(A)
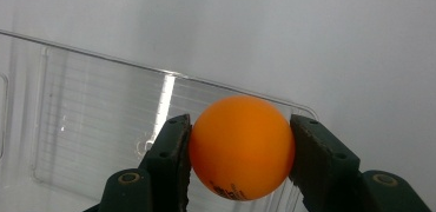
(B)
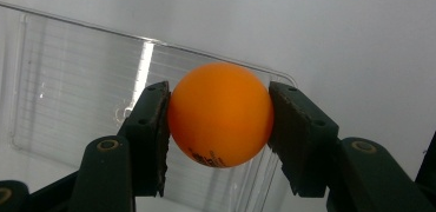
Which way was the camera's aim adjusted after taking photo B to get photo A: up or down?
up
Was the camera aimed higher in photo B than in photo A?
no
